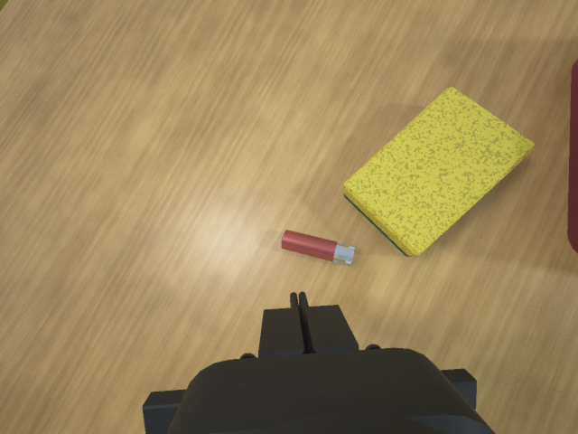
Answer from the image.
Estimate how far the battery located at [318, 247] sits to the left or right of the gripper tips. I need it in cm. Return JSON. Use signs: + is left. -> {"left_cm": -1.7}
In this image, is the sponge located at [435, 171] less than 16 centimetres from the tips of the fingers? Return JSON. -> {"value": true}
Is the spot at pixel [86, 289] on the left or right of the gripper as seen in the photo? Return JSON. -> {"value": "left"}
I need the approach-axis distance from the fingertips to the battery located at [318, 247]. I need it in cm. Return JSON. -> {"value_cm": 5.2}
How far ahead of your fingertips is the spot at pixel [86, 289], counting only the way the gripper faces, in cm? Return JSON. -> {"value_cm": 9.9}
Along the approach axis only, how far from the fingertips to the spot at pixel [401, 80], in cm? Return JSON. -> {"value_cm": 9.3}
